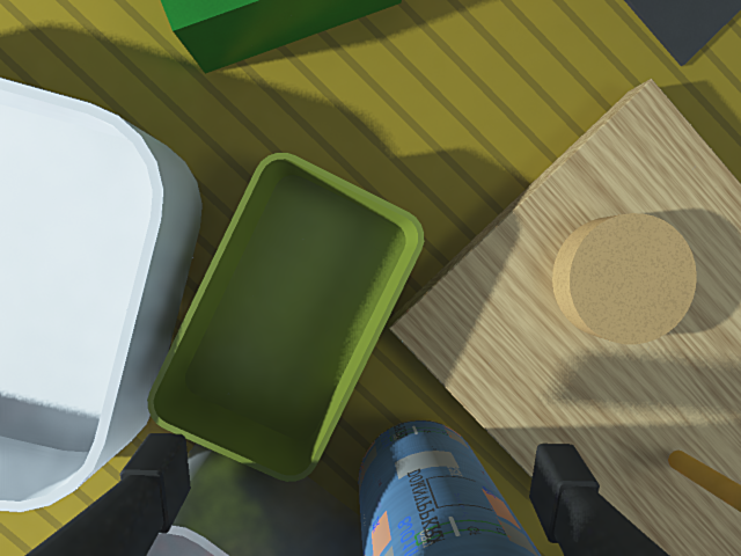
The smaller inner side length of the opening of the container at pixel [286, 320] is 6.1 cm.
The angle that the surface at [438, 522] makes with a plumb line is 0°.
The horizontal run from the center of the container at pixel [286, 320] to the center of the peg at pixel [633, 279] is 13.2 cm.
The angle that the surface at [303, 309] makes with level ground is 0°.
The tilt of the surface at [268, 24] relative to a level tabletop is 90°.
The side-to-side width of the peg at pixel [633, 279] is 5.0 cm.
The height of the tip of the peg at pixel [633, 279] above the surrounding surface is 1.5 cm.
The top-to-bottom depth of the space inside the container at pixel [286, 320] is 3.3 cm.
